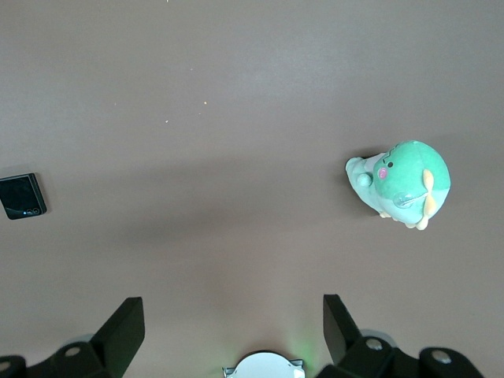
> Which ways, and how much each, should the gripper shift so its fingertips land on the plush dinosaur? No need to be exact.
Move 227 millimetres right, 39 millimetres up and 269 millimetres forward.
